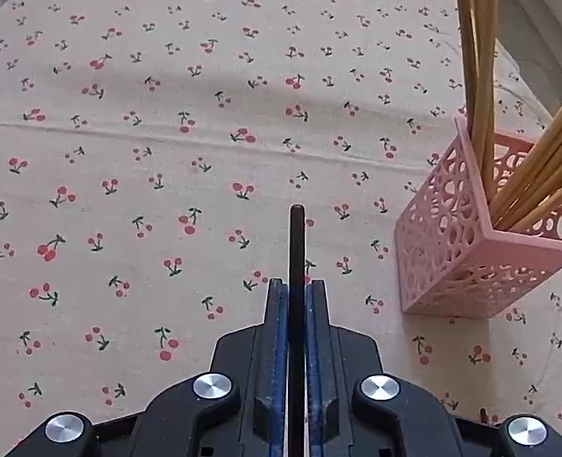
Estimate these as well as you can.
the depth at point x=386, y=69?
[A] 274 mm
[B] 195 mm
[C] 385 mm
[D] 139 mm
[C]
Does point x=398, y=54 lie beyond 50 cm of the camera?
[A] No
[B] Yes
[A]
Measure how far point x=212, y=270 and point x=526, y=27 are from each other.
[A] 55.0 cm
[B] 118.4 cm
[B]
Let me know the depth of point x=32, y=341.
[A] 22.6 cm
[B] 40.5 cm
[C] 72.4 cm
[A]
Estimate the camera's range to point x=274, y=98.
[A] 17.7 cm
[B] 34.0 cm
[B]
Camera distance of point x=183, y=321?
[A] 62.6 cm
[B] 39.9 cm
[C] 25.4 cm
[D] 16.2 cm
[C]
